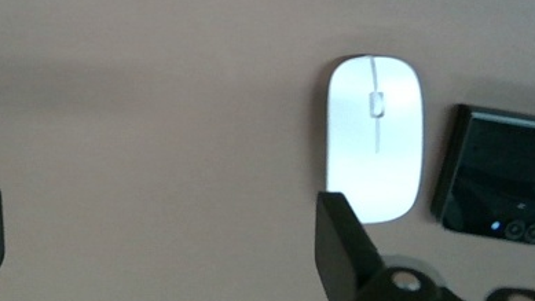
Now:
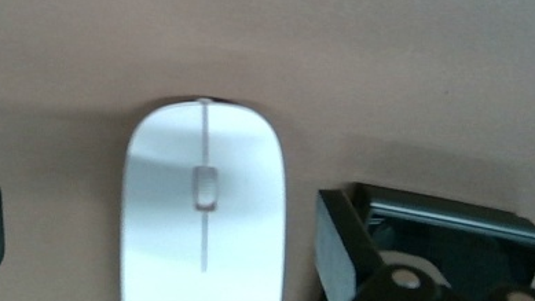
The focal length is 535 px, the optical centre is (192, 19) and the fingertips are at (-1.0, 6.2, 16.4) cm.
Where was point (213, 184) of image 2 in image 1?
[381, 102]
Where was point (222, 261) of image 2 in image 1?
[387, 147]
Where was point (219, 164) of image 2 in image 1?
[383, 90]
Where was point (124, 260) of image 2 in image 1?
[330, 149]
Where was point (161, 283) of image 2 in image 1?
[353, 158]
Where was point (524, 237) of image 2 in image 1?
out of view
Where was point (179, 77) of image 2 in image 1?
[354, 43]
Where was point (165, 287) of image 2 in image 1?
[354, 164]
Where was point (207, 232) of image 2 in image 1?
[379, 129]
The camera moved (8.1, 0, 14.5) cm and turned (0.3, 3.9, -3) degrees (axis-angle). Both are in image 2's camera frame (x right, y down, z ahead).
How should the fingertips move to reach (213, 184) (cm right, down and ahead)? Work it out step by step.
In image 1: (381, 102)
Lens distortion: small
With the camera's turn undone = (381, 102) rotated by (-0.3, -3.9, 3) degrees = (337, 112)
Parallax in x = 337 - 213 = 124 px
Pixels from centre = 337 - 192 = 145 px
Depth = (focal length * move right - pixels from centre * move ahead) / parallax = (535 * 8.1 - 145 * 14.5) / 124 = (4333.5 - 2102.5) / 124 = 2231 / 124 = 18.0 cm
Right of the camera = (x - centre x) * depth / focal length = (213 - 192) * 18.0 / 535 = 0.7 cm
Down from the camera = (y - centre y) * depth / focal length = (184 - 19) * 18.0 / 535 = 5.6 cm
Offset = (right, down, depth) - fingertips = (0.7, 5.6, 18.0) - (-1.0, 6.2, 16.4) = (1.7, -0.6, 1.6) cm
Between the fingers? no
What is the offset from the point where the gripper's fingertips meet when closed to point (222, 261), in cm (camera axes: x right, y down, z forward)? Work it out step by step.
In image 1: (387, 147)
Lens distortion: small
With the camera's turn undone = (387, 147) rotated by (-0.3, -3.9, 3) degrees = (340, 156)
Parallax in x = 340 - 222 = 118 px
Pixels from centre = 340 - 192 = 148 px
Depth = (focal length * move right - pixels from centre * move ahead) / parallax = (535 * 8.1 - 148 * 14.5) / 118 = (4333.5 - 2146) / 118 = 2187.5 / 118 = 18.5 cm
Right of the camera = (x - centre x) * depth / focal length = (222 - 192) * 18.5 / 535 = 1.0 cm
Down from the camera = (y - centre y) * depth / focal length = (261 - 19) * 18.5 / 535 = 8.4 cm
Offset = (right, down, depth) - fingertips = (1.0, 8.4, 18.5) - (-1.0, 6.2, 16.4) = (2.0, 2.2, 2.1) cm
Between the fingers? no
